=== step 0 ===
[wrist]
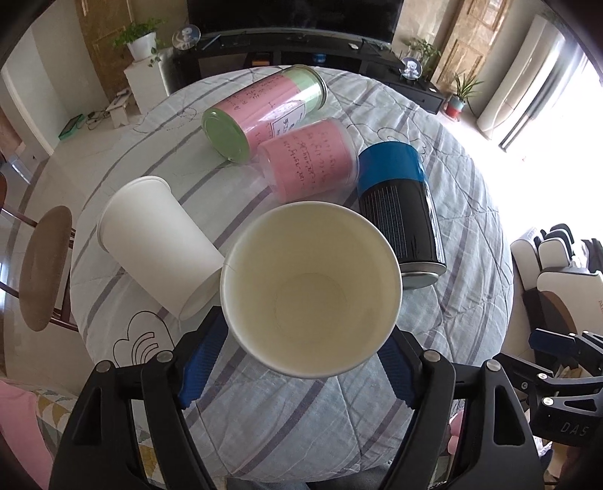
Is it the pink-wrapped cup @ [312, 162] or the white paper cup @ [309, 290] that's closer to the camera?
white paper cup
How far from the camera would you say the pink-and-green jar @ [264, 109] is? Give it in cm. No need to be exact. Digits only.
18
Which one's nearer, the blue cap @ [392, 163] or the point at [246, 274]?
point at [246, 274]
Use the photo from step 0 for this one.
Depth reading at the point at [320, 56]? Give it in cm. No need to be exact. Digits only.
121
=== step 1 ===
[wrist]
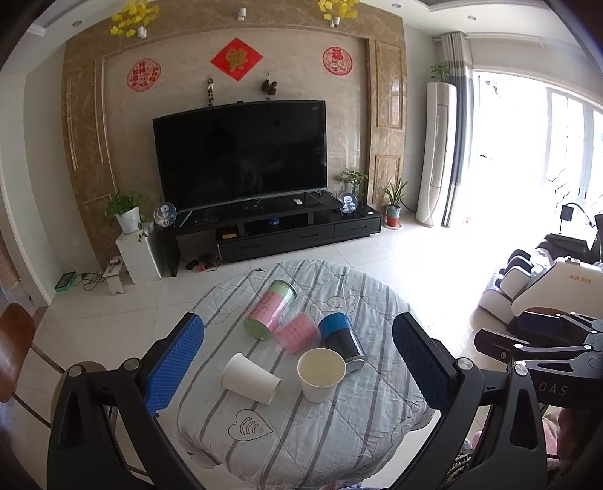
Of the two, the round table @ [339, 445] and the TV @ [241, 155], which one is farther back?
TV
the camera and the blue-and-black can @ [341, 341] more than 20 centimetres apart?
yes
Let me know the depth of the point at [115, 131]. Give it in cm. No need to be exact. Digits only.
134
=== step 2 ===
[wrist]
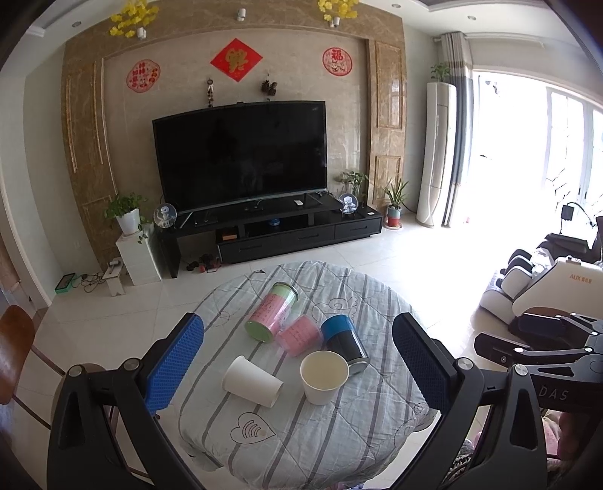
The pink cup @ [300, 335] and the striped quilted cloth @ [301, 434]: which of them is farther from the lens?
pink cup
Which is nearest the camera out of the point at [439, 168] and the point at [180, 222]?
point at [180, 222]
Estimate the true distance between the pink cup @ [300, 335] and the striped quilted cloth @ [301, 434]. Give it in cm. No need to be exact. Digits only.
19
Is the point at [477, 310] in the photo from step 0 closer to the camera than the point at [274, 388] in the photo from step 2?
yes
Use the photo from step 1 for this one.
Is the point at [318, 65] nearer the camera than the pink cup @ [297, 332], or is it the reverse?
pink cup @ [297, 332]
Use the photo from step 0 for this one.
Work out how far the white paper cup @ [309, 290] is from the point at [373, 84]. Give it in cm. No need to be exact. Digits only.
38
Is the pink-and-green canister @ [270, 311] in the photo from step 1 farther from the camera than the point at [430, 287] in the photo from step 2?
no
